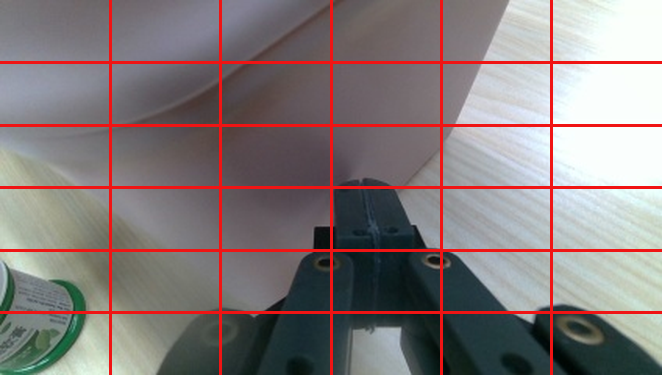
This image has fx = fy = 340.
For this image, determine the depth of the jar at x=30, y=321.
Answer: 0.128 m
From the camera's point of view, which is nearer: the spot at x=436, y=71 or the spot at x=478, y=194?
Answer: The spot at x=436, y=71
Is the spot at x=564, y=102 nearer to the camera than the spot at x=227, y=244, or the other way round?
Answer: The spot at x=227, y=244
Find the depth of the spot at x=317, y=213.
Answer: 0.106 m
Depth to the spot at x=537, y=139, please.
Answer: 0.193 m
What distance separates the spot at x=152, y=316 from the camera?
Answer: 0.153 m
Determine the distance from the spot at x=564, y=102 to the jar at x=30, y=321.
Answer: 0.287 m
